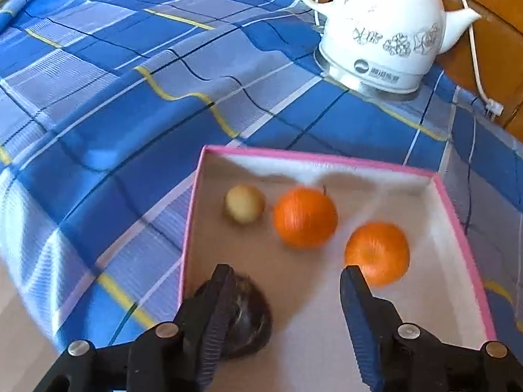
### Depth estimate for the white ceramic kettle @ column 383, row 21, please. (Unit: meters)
Approximately 0.283 m

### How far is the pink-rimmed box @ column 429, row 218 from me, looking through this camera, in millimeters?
Approximately 231 mm

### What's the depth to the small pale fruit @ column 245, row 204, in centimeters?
Approximately 18.2 cm

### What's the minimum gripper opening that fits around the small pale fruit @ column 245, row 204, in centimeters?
Approximately 2.5 cm

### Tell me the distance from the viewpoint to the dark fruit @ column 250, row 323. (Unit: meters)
Approximately 0.137 m

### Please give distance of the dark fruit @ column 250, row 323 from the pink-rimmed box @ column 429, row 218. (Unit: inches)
Approximately 6.7 in

